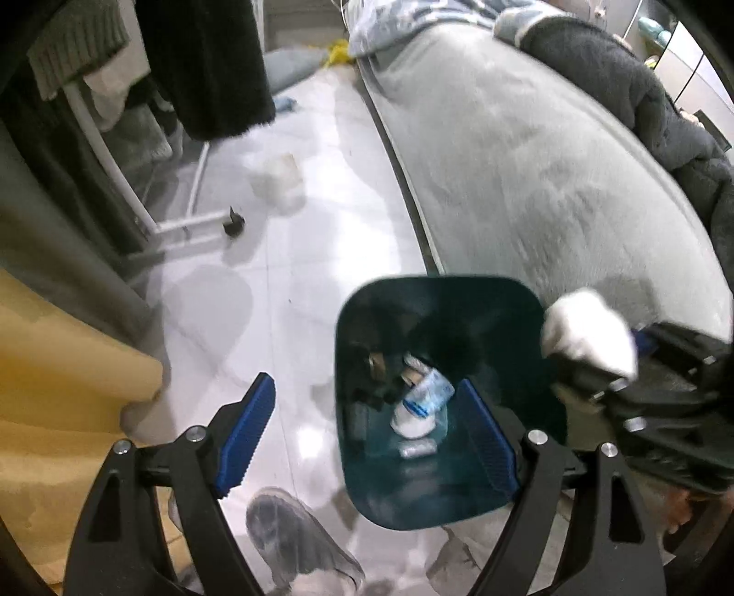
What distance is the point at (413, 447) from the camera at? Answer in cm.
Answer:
43.8 centimetres
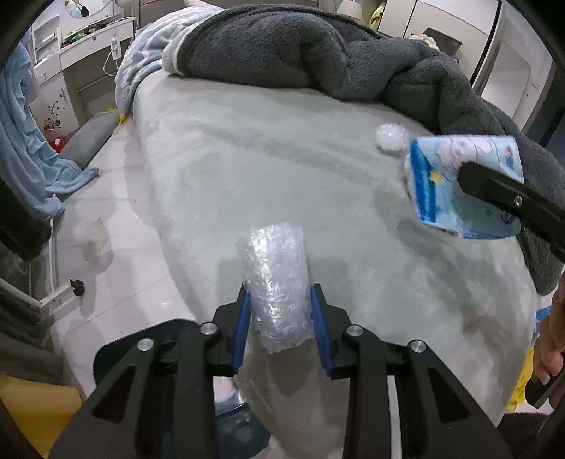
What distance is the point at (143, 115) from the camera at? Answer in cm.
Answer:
28.8 centimetres
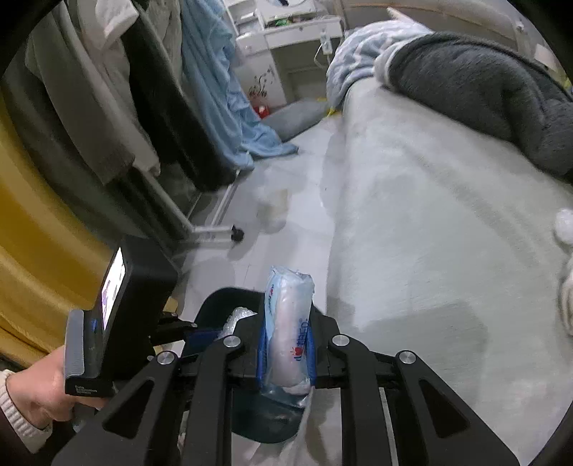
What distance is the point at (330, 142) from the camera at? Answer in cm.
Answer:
104.5 centimetres
